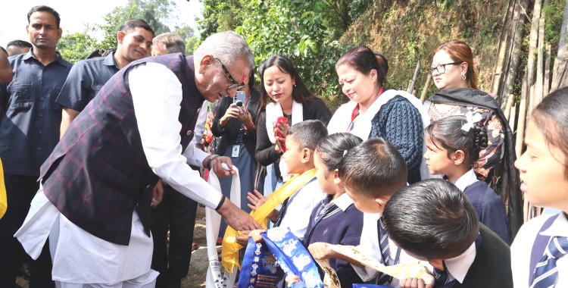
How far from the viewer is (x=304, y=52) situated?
5117mm

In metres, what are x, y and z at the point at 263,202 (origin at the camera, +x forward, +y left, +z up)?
(2.75, 0.12, -0.36)

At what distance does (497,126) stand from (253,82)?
2.25m

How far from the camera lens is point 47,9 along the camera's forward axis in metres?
3.72

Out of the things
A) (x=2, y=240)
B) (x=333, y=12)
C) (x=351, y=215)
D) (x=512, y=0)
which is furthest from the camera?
(x=333, y=12)

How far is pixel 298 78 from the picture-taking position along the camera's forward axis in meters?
3.86

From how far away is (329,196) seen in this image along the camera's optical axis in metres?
2.38

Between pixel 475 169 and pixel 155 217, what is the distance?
255 centimetres

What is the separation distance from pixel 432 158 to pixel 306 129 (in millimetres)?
809

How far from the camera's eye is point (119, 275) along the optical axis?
2.32 m

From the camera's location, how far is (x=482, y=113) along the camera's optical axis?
3.05 metres

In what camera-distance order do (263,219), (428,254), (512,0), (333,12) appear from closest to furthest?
(428,254), (263,219), (512,0), (333,12)

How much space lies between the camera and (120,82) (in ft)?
7.53

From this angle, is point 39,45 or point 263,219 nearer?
point 263,219

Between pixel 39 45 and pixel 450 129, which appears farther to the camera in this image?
pixel 39 45

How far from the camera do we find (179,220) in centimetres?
380

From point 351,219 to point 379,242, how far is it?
0.20 metres

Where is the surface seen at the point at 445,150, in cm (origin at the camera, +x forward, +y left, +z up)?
(229, -83, -3)

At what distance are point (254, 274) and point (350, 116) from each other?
4.51ft

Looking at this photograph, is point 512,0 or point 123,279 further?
point 512,0

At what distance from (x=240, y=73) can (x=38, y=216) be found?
1297 millimetres

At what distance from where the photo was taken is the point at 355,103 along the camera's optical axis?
3.19 m

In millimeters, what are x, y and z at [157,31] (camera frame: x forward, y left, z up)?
(39281, 11240, 9965)
